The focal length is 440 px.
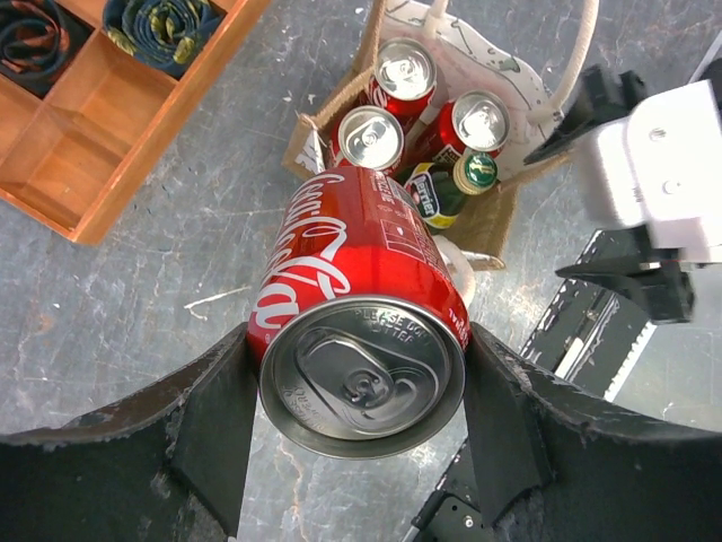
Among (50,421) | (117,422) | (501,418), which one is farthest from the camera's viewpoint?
(50,421)

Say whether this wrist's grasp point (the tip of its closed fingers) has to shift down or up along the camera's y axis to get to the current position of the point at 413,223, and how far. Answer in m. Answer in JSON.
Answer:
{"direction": "up", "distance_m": 0.035}

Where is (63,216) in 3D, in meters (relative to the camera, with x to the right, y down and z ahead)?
(-0.296, -0.052, 0.424)

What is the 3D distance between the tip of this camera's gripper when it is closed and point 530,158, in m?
0.23

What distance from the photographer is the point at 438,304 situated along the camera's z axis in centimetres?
11.2

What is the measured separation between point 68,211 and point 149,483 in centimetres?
45.4

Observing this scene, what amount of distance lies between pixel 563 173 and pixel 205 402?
511mm

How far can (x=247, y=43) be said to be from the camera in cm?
45.8

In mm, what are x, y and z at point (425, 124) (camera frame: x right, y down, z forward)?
(56, -140, 424)

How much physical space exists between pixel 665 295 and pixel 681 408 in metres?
0.41

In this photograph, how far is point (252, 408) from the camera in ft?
0.41

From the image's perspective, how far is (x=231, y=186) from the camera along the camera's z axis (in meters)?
0.46

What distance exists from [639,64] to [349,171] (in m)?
0.52

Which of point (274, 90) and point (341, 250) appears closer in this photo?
point (341, 250)

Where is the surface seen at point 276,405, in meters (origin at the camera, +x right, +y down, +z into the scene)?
(-0.025, 0.037, 0.119)

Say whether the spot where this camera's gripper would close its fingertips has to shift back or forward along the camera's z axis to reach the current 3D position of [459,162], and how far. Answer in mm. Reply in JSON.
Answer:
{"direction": "forward", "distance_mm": 151}

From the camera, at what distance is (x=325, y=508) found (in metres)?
0.47

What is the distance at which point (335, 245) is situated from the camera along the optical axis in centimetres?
11.6

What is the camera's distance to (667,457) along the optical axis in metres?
0.04

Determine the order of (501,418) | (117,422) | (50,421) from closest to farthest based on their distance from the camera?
(117,422), (501,418), (50,421)

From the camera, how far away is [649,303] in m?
0.22

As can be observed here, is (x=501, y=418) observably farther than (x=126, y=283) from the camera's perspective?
No

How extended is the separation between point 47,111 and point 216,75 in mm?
154

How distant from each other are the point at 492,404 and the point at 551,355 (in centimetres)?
44.3

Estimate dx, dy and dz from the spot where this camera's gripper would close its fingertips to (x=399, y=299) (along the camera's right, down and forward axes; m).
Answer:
(0.010, -0.012, -0.043)

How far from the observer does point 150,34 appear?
40.8 centimetres

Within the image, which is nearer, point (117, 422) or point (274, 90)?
point (117, 422)
